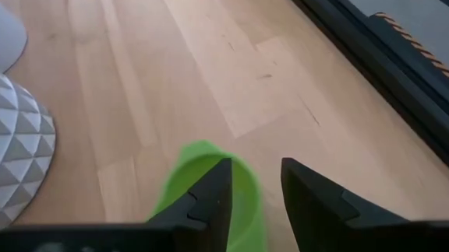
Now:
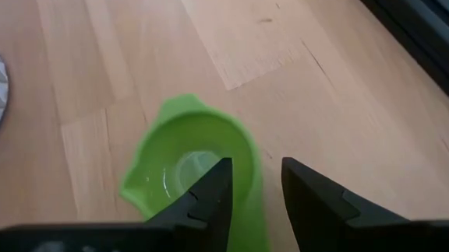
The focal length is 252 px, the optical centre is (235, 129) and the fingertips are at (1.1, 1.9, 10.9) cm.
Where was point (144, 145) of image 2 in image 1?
[167, 187]
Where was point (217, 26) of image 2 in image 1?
[225, 82]
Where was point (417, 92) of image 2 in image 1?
[397, 138]
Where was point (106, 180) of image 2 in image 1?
[135, 216]
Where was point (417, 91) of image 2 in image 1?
[397, 137]
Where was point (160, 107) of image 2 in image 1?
[179, 153]
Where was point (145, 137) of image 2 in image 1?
[167, 180]
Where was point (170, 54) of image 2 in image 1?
[187, 108]
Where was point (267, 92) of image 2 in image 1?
[269, 138]
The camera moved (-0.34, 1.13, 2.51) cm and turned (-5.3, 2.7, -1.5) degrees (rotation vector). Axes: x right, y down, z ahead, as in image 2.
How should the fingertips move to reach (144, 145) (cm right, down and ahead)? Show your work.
Same point in image 1: (167, 187)
Lens distortion: small
With the camera's turn undone = (167, 187) rotated by (5.3, -2.7, 1.5) degrees = (154, 162)
Disparity in y = 162 - 145 = 17 px
Pixels from centre = 162 - 129 = 33 px
Depth = (focal length · move down - pixels from centre · move ahead) / disparity = (252 · 1.13 - 33 · 2.51) / 17 = (284.76 - 82.83) / 17 = 201.93 / 17 = 11.9 cm
Right of the camera = (x - centre x) · depth / focal length = (144 - 235) · 11.9 / 252 = -4.3 cm
Down from the camera = (y - centre y) · depth / focal length = (145 - 129) · 11.9 / 252 = 0.8 cm
Offset = (right, down, depth) - fingertips = (-4.3, 0.8, 11.9) - (1.1, 1.9, 10.9) = (-5.4, -1.1, 1.0) cm
Between the fingers? no
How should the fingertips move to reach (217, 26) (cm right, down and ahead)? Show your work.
Same point in image 1: (225, 82)
Lens distortion: small
With the camera's turn undone = (225, 82) rotated by (5.3, -2.7, 1.5) degrees = (214, 57)
Disparity in y = 57 - 26 = 31 px
Pixels from centre = 57 - 129 = -72 px
Depth = (focal length · move down - pixels from centre · move ahead) / disparity = (252 · 1.13 - (-72) · 2.51) / 31 = (284.76 - (-180.72)) / 31 = 465.48 / 31 = 15.0 cm
Right of the camera = (x - centre x) · depth / focal length = (217 - 235) · 15.0 / 252 = -1.1 cm
Down from the camera = (y - centre y) · depth / focal length = (26 - 129) · 15.0 / 252 = -6.1 cm
Offset = (right, down, depth) - fingertips = (-1.1, -6.1, 15.0) - (1.1, 1.9, 10.9) = (-2.2, -8.0, 4.1) cm
Between the fingers? no
